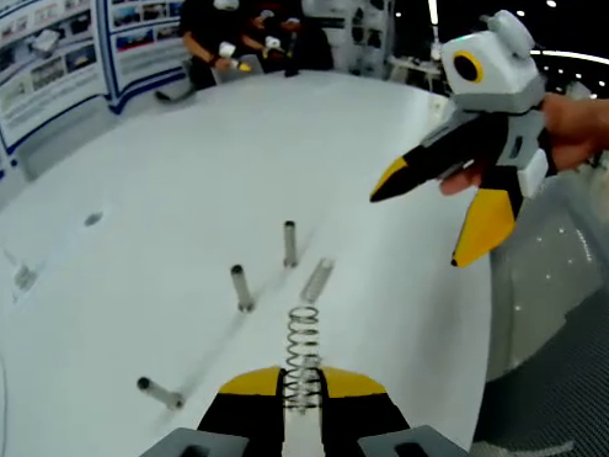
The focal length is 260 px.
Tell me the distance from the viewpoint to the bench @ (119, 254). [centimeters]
29.0 centimeters
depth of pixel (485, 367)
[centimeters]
18.9 centimeters
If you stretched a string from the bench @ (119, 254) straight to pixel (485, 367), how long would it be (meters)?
0.458 meters
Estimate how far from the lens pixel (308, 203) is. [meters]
0.375 meters
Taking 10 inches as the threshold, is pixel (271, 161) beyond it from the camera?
yes
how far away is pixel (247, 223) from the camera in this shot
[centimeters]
33.9 centimeters
